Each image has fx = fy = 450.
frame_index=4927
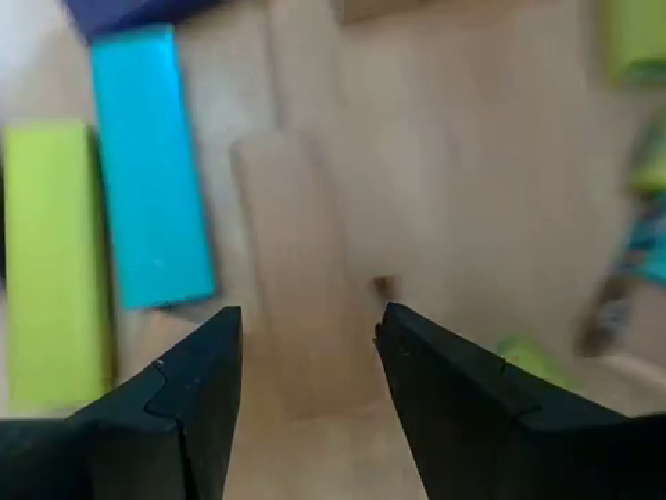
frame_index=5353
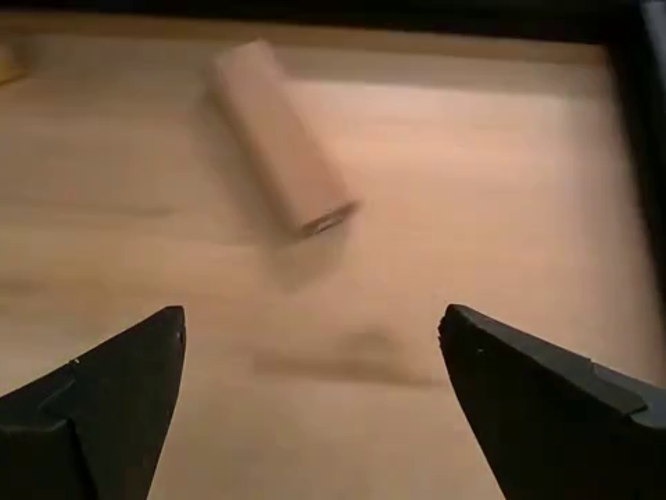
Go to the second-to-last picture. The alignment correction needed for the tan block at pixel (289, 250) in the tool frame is 0.6 cm left and 1.1 cm up.
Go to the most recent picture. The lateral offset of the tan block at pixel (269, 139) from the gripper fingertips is 1.3 cm left.
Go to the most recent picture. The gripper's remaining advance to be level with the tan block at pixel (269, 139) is 7.0 cm.
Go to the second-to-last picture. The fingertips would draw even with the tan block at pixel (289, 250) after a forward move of 2.2 cm.
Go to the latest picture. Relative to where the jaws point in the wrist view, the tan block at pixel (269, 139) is 3.7 cm up.
